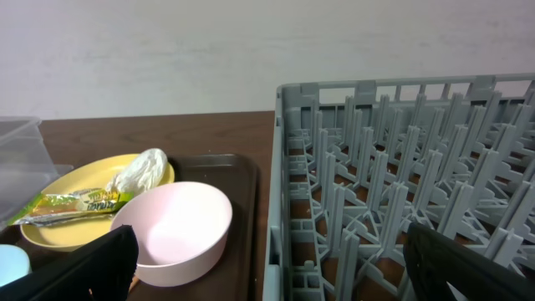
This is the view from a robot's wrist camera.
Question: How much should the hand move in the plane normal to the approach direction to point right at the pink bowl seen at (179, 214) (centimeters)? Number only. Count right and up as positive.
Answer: [-10.1, -12.9]

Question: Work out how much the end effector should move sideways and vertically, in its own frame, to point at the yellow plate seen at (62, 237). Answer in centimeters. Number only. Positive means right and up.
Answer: [-23.7, -15.2]

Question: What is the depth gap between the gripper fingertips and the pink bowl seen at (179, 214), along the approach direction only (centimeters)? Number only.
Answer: 18.4

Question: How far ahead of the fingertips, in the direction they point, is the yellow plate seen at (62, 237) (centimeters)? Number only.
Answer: 16.8

